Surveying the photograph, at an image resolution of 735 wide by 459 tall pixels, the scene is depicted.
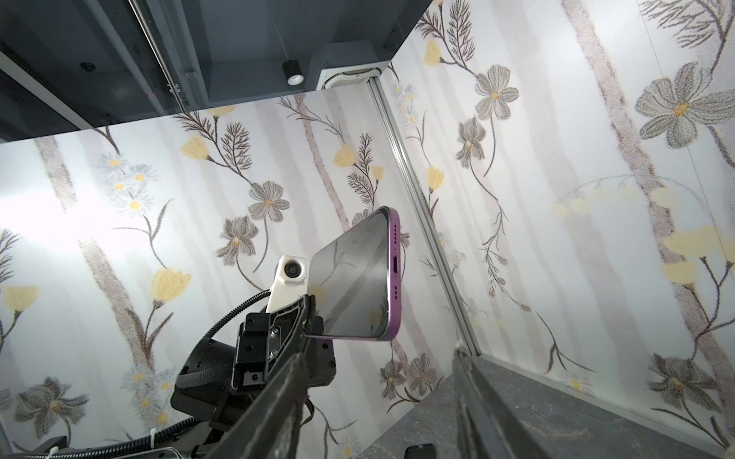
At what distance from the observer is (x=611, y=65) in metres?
0.41

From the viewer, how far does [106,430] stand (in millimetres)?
528

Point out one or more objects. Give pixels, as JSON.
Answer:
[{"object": "phone", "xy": [349, 278]}]

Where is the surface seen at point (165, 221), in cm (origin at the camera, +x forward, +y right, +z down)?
(61.5, -50.3, 0.3)

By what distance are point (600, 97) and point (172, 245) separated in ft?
2.99

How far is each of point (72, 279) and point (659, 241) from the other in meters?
1.11

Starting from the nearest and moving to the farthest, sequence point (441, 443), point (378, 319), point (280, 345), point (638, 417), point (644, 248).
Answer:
1. point (378, 319)
2. point (280, 345)
3. point (644, 248)
4. point (638, 417)
5. point (441, 443)

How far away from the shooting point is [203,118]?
67.3 cm

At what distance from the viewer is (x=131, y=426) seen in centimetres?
54.4

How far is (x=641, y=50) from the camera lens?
38.0 cm

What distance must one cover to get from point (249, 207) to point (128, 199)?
24.8 centimetres

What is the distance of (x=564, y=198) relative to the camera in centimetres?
52.8

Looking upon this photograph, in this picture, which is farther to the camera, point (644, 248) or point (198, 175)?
point (198, 175)

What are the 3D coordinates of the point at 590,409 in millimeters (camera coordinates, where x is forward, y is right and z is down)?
(549, 451, 376)

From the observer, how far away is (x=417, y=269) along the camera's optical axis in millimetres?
877

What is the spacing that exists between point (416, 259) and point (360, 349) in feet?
1.04

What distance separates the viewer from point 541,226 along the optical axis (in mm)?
586

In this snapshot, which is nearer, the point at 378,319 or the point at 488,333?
the point at 378,319
